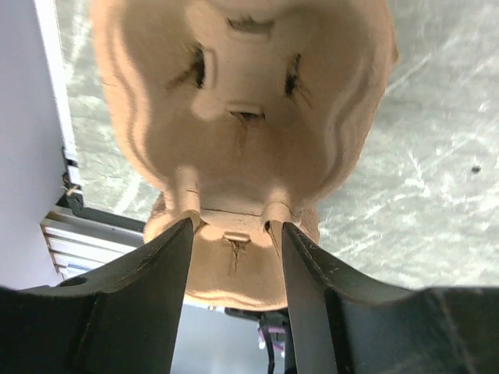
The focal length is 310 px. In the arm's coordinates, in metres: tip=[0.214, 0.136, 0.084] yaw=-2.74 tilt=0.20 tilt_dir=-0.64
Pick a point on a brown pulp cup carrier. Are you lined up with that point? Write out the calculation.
Brown pulp cup carrier: at (243, 101)
Spot straight below the gripper: (237, 221)
Offset right in the image ≈ -0.001 m
Offset up in the image ≈ 0.045 m
Image right, in the arm's axes = (cos(yaw), sin(yaw)) = (cos(-2.74), sin(-2.74)) = (-0.920, -0.391)
Image up, in the arm's axes = (-sin(yaw), cos(yaw)) = (0.391, -0.920)
Move = offset right · image right + offset up · image up = -0.001 · (-0.920, -0.391) + 0.045 · (0.391, -0.920) = (0.019, -0.041) m
Goal = tip + move = (0.214, 0.136) + (0.019, -0.041) = (0.233, 0.095) m
Length of the move = √(0.019² + (-0.041)²) = 0.045 m
Lined up (within 0.02 m)? 0.045 ≥ 0.02, so no
